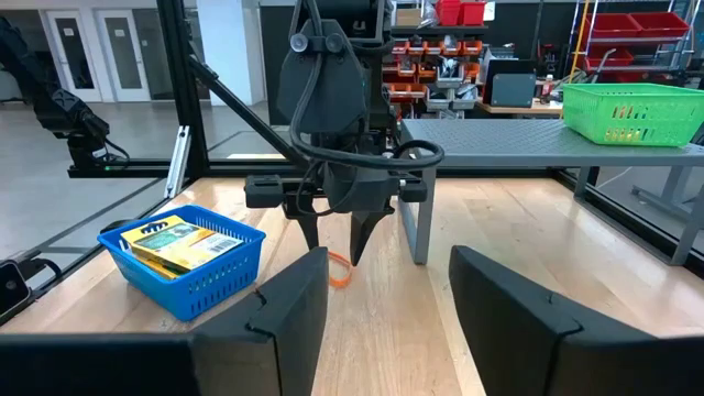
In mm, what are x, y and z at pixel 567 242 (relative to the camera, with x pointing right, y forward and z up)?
(283, 468, -57)

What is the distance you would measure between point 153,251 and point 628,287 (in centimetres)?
50.1

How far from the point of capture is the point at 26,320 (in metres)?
0.34

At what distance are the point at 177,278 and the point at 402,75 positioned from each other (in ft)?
6.89

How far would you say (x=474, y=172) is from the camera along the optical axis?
74.4 centimetres

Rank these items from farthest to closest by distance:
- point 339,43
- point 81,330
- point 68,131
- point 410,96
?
point 410,96 > point 68,131 > point 81,330 > point 339,43

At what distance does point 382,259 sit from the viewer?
437mm

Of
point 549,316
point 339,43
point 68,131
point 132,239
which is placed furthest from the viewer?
point 68,131

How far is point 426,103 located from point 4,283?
2.09 meters

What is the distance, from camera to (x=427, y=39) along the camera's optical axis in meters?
2.10

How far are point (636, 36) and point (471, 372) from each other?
163.78 inches

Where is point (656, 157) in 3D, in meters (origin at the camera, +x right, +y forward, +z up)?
(0.308, 0.358, 0.042)

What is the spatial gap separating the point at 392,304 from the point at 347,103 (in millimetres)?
209

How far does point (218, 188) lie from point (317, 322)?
64.8cm

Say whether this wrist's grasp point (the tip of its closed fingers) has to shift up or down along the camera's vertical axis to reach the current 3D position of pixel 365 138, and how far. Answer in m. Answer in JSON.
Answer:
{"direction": "up", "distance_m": 0.074}

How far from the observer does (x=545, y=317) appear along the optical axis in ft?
0.21

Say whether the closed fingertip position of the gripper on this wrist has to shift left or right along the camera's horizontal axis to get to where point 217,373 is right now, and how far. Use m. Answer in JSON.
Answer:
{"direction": "left", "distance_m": 0.026}

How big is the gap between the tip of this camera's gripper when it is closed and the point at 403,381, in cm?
20.5

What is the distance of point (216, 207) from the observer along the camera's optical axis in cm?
59.6

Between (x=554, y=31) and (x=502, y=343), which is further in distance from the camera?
(x=554, y=31)

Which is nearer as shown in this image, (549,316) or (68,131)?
(549,316)

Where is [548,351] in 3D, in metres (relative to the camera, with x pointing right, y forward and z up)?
(0.033, 0.060, -0.026)

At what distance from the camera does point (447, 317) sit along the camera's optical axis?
0.34m

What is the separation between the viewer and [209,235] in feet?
1.31

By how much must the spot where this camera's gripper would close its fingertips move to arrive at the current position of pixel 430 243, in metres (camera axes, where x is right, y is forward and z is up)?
(0.092, 0.365, -0.040)

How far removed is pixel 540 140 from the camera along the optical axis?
0.43m

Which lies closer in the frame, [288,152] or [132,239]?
[132,239]
